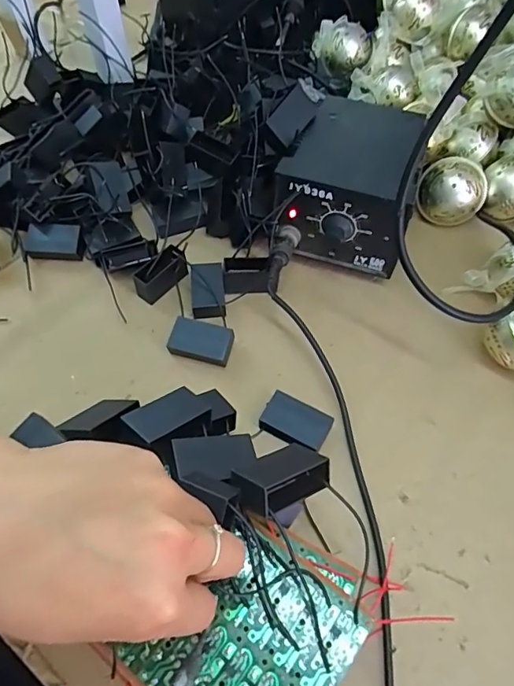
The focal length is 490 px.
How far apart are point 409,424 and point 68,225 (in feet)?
1.12

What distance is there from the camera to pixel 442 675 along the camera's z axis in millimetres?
284

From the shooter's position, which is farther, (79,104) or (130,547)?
(79,104)

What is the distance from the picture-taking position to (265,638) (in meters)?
0.24

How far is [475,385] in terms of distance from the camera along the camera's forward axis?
38.4cm

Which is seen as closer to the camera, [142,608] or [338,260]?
[142,608]

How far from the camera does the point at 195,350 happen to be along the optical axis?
1.266 feet

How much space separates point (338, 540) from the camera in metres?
0.33

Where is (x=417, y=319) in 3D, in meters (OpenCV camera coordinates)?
(0.138, -0.020, 0.417)

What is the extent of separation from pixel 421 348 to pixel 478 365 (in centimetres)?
4.6

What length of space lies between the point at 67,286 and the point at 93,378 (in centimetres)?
10.0

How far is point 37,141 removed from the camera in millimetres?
474

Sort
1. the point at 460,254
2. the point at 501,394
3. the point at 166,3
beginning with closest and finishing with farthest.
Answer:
1. the point at 501,394
2. the point at 460,254
3. the point at 166,3

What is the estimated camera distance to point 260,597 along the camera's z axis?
25.2 centimetres

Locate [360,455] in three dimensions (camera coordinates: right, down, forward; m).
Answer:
(0.076, 0.083, 0.356)

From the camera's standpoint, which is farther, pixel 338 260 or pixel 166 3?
pixel 166 3

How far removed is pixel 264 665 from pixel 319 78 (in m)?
0.56

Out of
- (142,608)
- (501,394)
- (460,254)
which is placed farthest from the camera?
(460,254)

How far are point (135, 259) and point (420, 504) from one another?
0.30 meters

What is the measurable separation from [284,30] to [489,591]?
63.4cm

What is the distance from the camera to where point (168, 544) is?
0.17 m

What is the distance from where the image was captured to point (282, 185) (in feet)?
1.29

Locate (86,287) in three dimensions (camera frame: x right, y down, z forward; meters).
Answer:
(-0.152, -0.049, 0.433)
